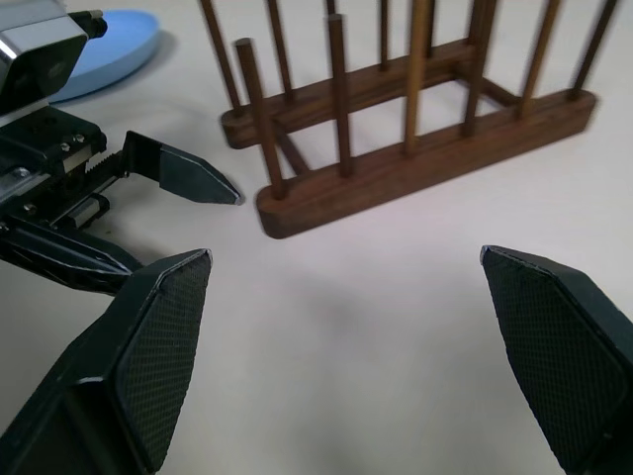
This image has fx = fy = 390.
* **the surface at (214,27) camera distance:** 0.222 meters
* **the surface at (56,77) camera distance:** 0.169 meters
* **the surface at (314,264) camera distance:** 0.198 meters
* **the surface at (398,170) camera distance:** 0.212 meters
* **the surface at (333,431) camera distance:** 0.144 meters
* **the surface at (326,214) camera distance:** 0.213 meters
